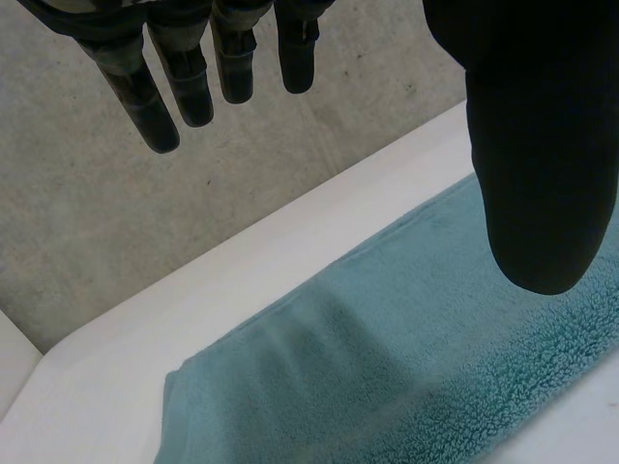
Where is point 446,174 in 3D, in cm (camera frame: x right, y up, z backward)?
(18.0, 8.0, -50.1)

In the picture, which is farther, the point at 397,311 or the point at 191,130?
the point at 191,130

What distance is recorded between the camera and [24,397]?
0.46 m

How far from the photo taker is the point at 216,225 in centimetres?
64.7

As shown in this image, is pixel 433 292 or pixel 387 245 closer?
pixel 433 292

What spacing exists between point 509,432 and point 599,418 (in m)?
0.04

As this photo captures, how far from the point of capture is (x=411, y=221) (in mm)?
424

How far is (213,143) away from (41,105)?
24.1 cm

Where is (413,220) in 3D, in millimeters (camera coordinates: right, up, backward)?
(115, 16, -424)

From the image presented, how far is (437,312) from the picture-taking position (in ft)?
0.94

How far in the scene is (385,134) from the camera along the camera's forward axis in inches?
28.58

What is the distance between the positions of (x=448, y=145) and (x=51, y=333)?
0.69 m

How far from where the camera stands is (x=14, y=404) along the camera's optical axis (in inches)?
17.79

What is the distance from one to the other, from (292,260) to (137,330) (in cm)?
22.3

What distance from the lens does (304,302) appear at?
14.81 inches

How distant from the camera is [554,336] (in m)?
0.23

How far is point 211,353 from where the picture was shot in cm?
36.4

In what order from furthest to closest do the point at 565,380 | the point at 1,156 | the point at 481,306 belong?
the point at 1,156 → the point at 481,306 → the point at 565,380

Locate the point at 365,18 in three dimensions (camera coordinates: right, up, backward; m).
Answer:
(0.097, 0.384, -0.669)

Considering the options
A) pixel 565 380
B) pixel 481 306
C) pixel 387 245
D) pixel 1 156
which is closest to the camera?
pixel 565 380

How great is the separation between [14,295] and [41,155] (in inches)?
8.42

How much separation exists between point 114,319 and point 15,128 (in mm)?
302

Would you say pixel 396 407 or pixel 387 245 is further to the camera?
pixel 387 245
